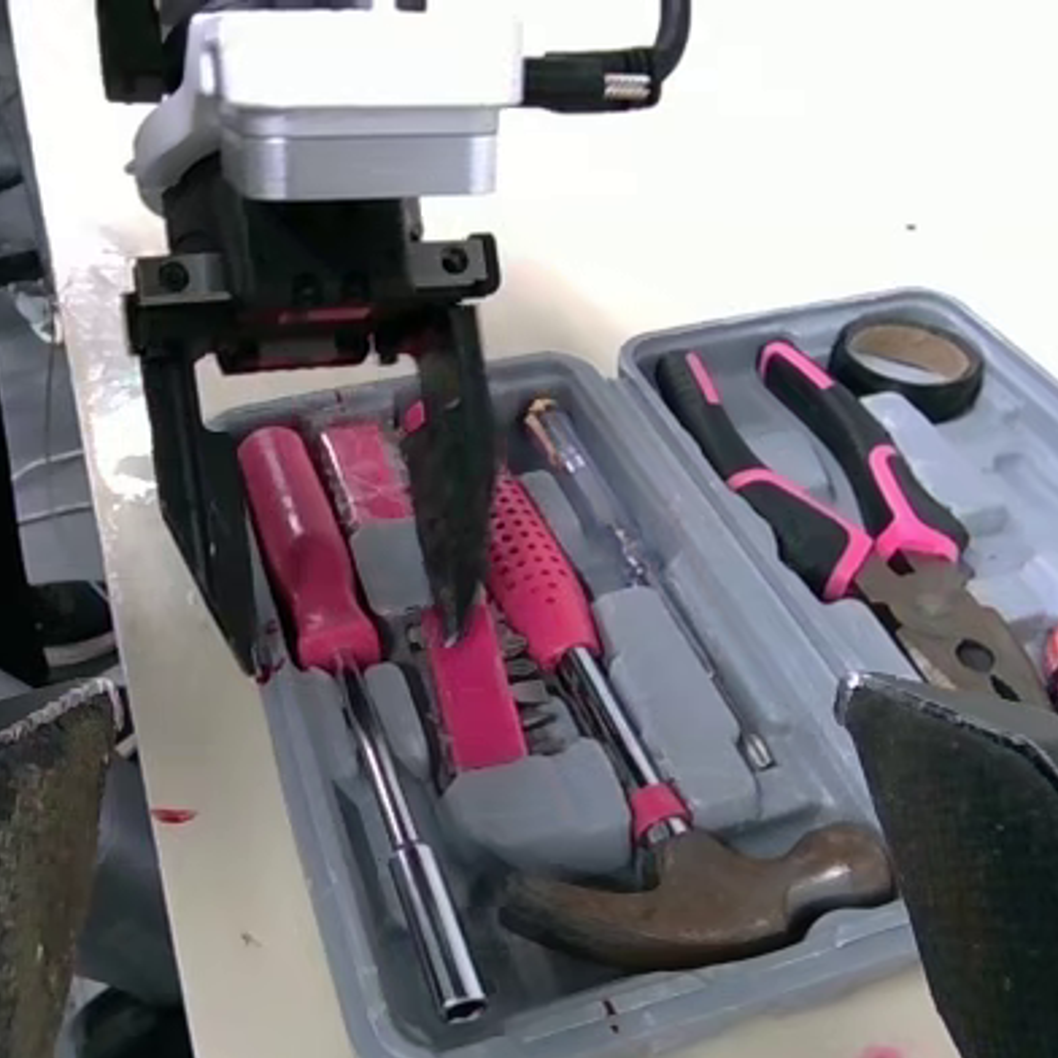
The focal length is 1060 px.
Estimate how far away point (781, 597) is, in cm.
24.8
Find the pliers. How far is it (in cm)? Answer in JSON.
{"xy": [897, 560], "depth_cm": 25.8}
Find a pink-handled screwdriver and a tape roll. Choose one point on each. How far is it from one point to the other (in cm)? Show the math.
Pink-handled screwdriver: pixel (303, 546), depth ≈ 26.1 cm
Tape roll: pixel (883, 352), depth ≈ 30.9 cm
Gap in the image plane ≈ 17.9 cm
Depth gap = 30.9 − 26.1 = 4.8 cm
Distance = √(gap in the image plane² + depth gap²) = √(17.9² + 4.8²) = 18.5 cm
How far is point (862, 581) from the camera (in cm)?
25.3
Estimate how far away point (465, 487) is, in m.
0.233
